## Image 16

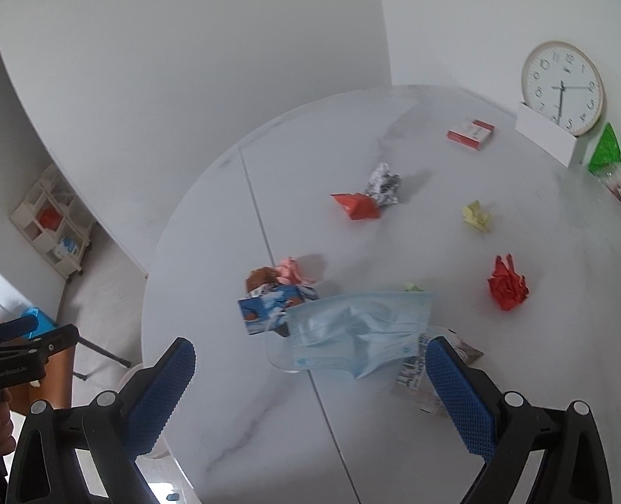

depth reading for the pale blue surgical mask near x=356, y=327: 30.5 cm
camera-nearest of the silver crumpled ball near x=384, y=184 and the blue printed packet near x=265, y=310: the blue printed packet
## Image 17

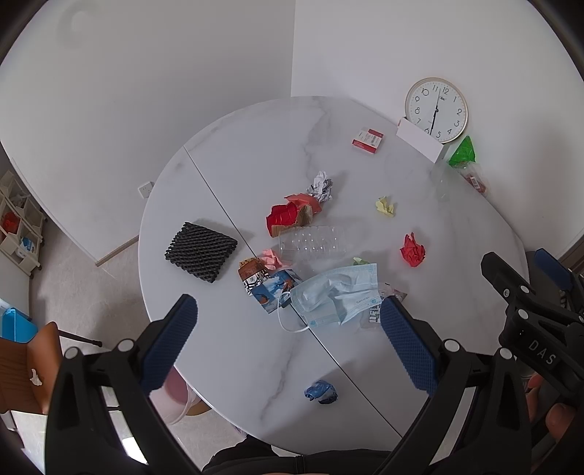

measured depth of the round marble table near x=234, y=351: 33.0 cm
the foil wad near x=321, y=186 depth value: 48.5 cm
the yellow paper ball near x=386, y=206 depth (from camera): 50.0 cm
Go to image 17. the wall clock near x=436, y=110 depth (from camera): 58.0 cm
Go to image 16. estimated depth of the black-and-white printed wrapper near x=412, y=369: 24.1 cm
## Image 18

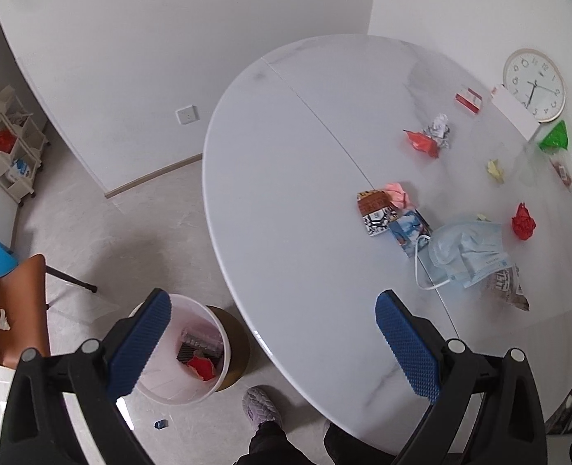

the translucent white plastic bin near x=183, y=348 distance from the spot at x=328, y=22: 149.4 cm
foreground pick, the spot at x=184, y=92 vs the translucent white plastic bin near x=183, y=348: the translucent white plastic bin near x=183, y=348
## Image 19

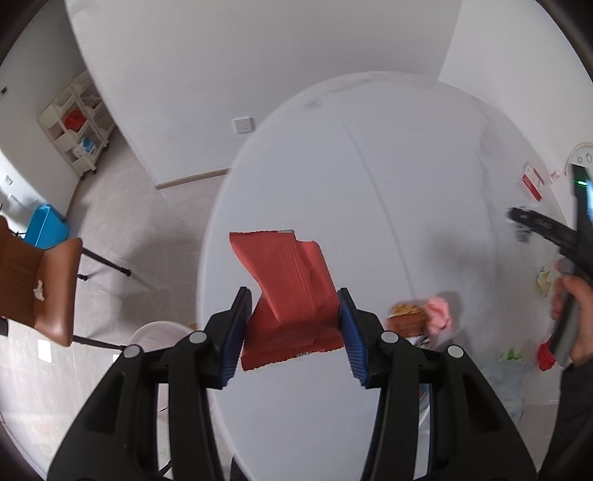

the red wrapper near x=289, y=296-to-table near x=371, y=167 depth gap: 21.8 cm
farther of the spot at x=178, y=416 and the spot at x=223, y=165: the spot at x=223, y=165
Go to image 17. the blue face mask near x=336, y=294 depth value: 36.7 cm
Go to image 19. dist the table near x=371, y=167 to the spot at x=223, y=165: 112.7 cm
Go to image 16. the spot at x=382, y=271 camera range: 37.0 cm
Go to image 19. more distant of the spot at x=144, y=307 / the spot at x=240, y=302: the spot at x=144, y=307
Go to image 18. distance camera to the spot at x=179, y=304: 55.0 cm
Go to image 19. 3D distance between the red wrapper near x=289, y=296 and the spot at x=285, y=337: 2.0 cm
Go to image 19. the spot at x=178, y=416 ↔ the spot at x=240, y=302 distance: 6.4 cm
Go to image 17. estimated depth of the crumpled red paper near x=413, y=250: 40.5 cm
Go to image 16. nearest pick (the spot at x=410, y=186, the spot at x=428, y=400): the spot at x=428, y=400
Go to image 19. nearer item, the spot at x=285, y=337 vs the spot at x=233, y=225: the spot at x=285, y=337
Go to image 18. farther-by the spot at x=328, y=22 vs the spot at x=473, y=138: 45.9 cm
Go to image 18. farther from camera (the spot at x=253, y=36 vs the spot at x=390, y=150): the spot at x=253, y=36
